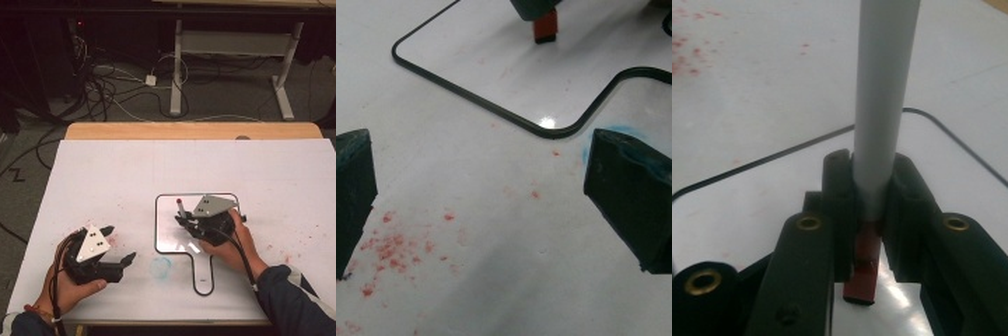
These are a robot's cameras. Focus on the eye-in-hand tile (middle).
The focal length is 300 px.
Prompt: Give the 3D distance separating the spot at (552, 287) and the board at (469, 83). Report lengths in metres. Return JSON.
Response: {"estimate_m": 0.136}

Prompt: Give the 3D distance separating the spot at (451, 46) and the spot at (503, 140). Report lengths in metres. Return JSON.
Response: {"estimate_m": 0.099}

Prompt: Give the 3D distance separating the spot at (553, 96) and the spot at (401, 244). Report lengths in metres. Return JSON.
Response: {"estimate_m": 0.126}

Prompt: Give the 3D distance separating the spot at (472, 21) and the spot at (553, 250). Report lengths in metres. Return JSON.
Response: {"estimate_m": 0.195}

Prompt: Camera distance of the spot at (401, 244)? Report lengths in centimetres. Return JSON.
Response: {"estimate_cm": 14.3}

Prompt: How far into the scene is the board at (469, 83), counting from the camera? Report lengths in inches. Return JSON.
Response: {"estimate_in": 8.0}

